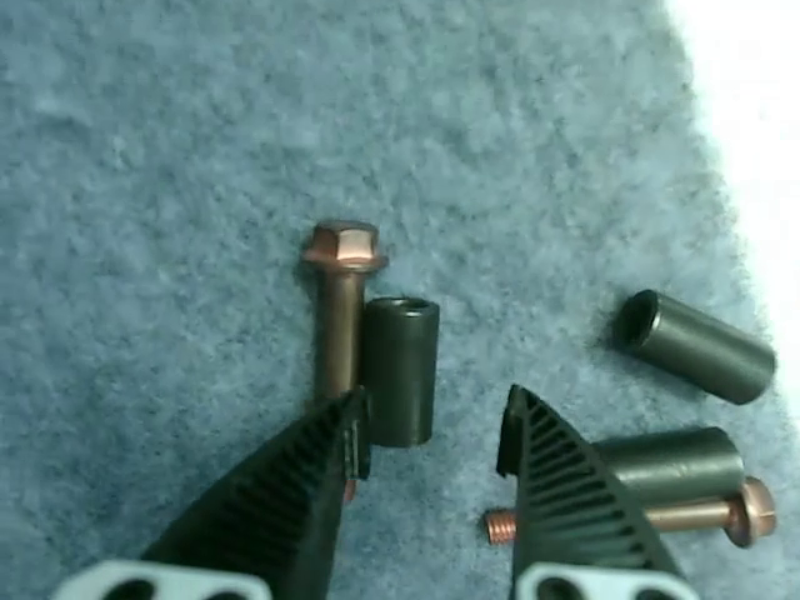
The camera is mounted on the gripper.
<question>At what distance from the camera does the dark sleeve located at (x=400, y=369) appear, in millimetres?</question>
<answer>Its depth is about 134 millimetres.</answer>
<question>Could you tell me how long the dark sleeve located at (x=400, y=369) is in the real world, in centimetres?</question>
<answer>close to 4 centimetres</answer>
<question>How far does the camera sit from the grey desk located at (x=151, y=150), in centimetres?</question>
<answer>Roughly 14 centimetres.</answer>
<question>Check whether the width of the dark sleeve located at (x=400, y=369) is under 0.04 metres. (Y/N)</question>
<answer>Y</answer>
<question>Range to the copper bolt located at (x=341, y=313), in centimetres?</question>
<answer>It's roughly 14 centimetres from the lens.</answer>
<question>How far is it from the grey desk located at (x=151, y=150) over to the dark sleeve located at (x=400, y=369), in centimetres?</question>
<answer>About 8 centimetres apart.</answer>
